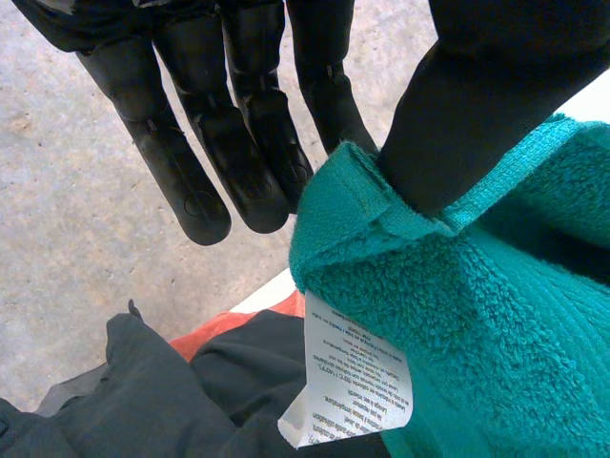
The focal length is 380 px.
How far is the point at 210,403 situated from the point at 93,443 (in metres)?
0.087

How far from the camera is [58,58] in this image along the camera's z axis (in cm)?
53.9

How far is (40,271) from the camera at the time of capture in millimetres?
543

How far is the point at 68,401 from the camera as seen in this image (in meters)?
0.398

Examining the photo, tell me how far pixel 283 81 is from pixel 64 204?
0.414m

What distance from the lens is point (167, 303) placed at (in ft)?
2.021

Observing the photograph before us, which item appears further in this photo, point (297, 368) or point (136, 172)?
point (136, 172)

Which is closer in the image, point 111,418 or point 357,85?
point 111,418

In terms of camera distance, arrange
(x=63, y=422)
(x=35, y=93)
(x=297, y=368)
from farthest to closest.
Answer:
(x=35, y=93) → (x=63, y=422) → (x=297, y=368)

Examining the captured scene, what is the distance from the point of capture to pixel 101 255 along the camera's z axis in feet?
1.883

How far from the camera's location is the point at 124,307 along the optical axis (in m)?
0.590

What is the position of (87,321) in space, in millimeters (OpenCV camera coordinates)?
(-336, 136, 570)

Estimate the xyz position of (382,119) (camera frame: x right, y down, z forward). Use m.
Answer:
(0.157, -0.231, 0.766)

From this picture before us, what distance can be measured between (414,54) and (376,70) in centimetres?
10.4

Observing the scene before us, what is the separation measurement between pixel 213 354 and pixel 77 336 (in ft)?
1.229

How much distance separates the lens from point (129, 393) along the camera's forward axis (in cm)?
29.5

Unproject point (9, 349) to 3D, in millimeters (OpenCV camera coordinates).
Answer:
(-426, 169, 532)

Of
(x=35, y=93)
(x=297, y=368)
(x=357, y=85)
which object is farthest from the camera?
(x=357, y=85)

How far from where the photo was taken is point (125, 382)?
1.055 ft

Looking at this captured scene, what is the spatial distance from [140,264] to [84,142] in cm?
20.2

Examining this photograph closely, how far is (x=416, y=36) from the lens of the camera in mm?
791

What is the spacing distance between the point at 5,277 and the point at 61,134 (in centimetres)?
22.0

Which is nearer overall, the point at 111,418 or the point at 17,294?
the point at 111,418
